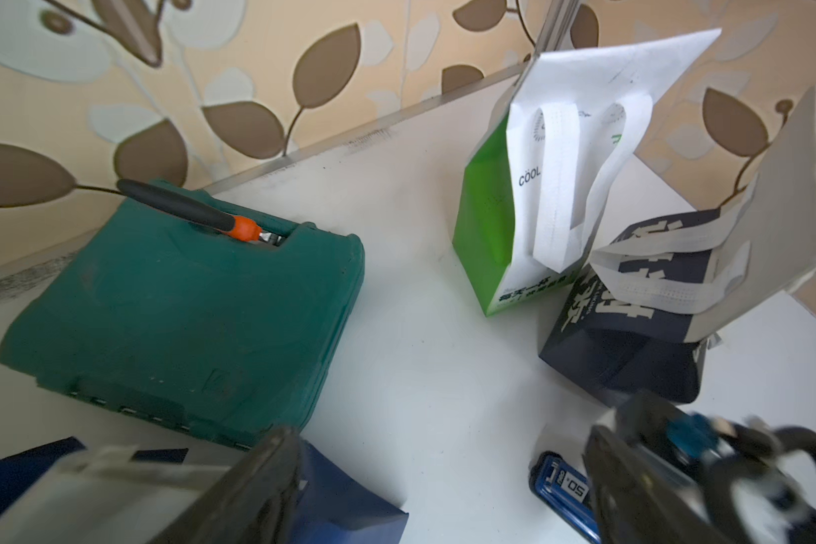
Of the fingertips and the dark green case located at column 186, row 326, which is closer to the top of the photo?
The dark green case located at column 186, row 326
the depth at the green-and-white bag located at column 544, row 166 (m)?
0.220 metres
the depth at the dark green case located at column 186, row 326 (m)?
0.281 metres
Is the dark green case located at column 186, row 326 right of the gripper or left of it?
Left
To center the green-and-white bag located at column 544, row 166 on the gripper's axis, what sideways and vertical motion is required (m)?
Right by 0.068 metres, then up by 0.037 metres
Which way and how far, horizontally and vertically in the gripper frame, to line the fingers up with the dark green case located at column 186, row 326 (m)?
Left by 0.216 metres, then down by 0.090 metres
